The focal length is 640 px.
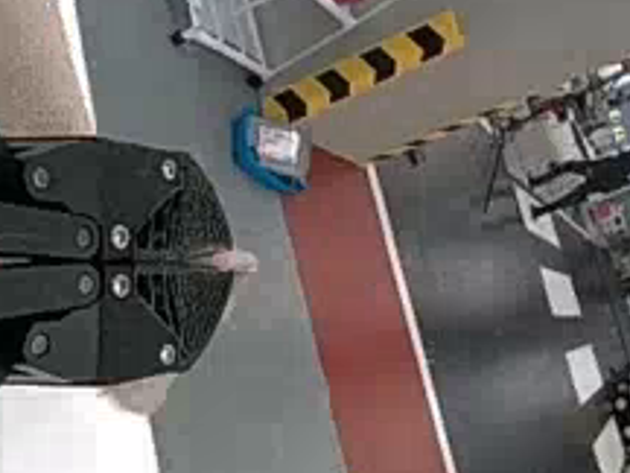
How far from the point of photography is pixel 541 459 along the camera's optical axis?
4.145 m

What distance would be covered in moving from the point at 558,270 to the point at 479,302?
3750 millimetres

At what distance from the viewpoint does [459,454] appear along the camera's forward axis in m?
2.967

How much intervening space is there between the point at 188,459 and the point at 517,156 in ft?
19.633

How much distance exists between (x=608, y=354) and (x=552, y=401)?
14.530 ft

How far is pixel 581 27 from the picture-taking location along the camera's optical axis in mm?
2192

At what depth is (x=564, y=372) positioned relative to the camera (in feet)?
18.839

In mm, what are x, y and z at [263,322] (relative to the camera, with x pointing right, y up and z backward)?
(-148, -268, -2030)

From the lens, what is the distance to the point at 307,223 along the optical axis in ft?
8.156

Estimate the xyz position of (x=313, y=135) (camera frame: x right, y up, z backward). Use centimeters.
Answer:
(0.6, 41.5, -269.3)

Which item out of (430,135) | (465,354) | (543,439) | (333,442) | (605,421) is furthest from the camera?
(605,421)

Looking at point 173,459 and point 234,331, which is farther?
point 234,331

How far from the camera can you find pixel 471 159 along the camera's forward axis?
5.216 m

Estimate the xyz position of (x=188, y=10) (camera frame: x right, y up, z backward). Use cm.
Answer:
(-41.1, 76.1, -228.4)

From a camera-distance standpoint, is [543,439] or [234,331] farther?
[543,439]

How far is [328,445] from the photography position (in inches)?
82.45

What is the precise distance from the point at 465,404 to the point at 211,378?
191.1 cm

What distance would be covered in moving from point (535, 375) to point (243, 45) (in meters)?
3.575

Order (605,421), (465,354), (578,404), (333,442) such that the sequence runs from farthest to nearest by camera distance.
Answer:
(605,421) > (578,404) > (465,354) > (333,442)

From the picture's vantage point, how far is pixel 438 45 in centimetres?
214.1

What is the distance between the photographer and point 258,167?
2218mm

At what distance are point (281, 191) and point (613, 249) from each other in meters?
11.978
